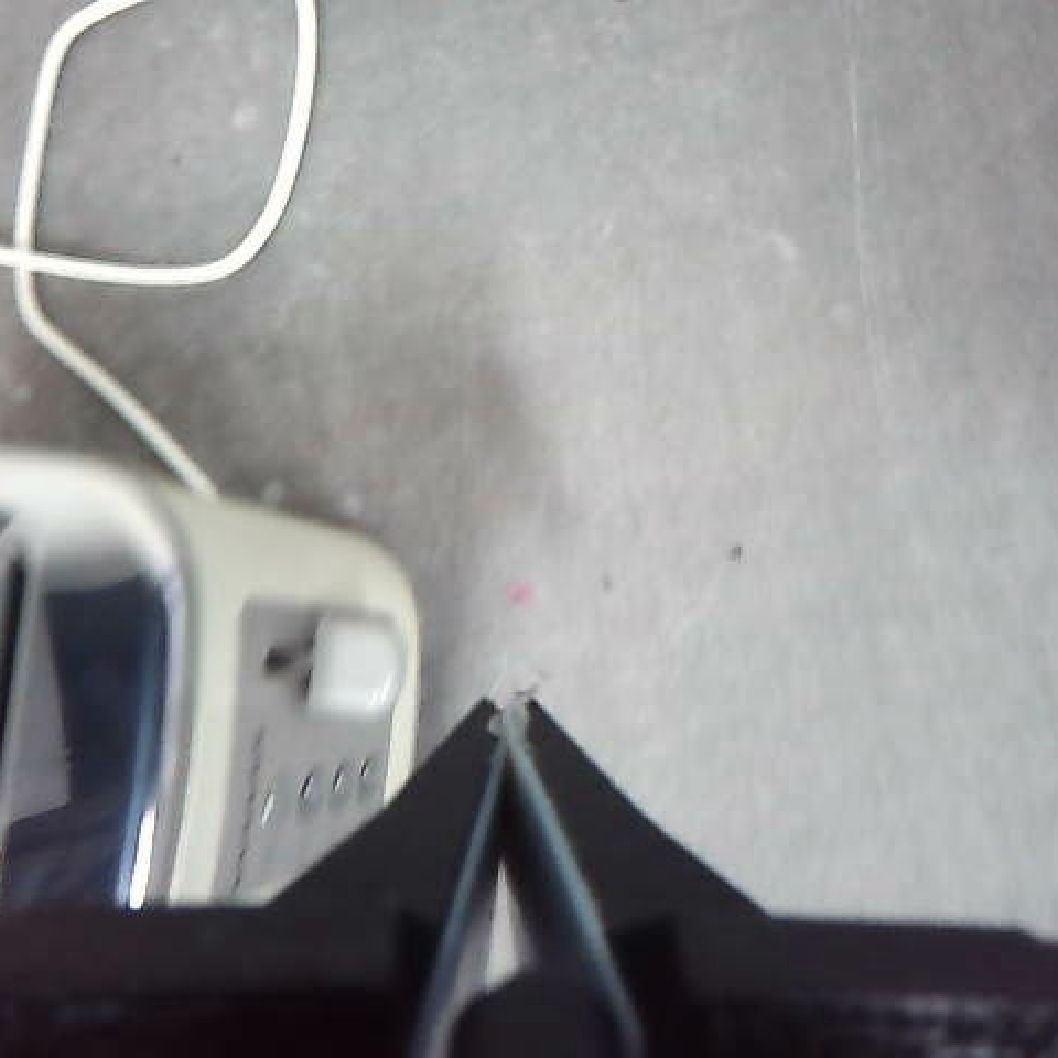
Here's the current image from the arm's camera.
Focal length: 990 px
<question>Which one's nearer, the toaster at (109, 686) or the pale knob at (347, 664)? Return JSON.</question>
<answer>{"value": "toaster"}</answer>
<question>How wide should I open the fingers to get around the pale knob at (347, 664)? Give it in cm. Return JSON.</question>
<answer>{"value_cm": 2.8}</answer>
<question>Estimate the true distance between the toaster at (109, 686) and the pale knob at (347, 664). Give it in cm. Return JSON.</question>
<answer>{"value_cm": 7.1}</answer>
